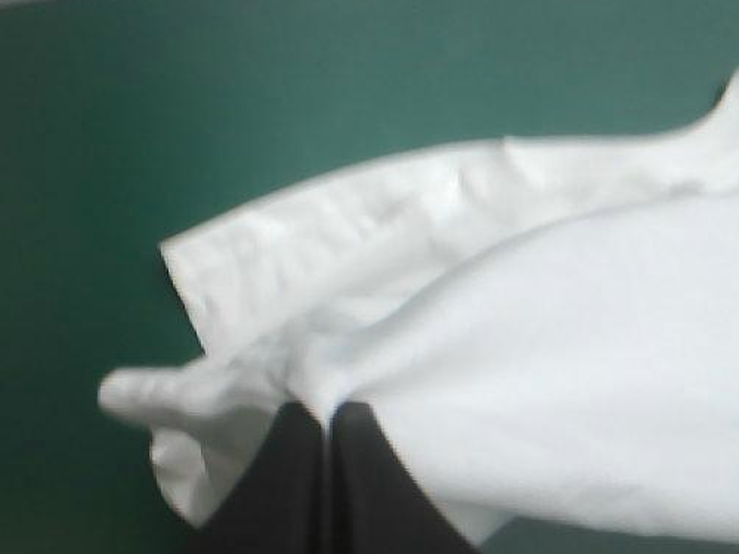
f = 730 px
Estimate depth: the surface at <154, 89>.
A. 37.9 cm
B. 19.3 cm
C. 27.0 cm
A
Please give distance of the surface at <719, 114> from the surface at <260, 31>.
A. 13.0 cm
B. 24.2 cm
C. 45.0 cm
D. 7.0 cm
B
Give me the range from the camera to the surface at <260, 31>.
A. 131.0 cm
B. 71.9 cm
C. 39.5 cm
C
Say the depth of the surface at <719, 114>.
A. 24.0 cm
B. 9.3 cm
C. 14.9 cm
D. 38.6 cm
D
